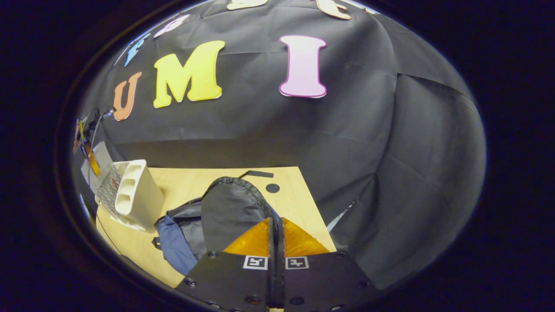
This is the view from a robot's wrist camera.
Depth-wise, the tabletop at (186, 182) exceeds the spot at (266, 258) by 50.7cm.
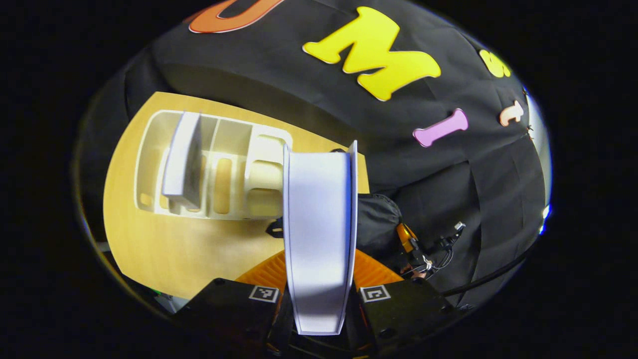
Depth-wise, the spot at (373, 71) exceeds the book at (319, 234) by 22.9cm.
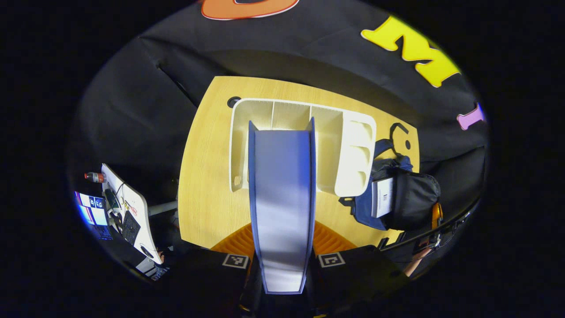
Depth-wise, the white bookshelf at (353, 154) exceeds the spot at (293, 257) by 20.7cm.
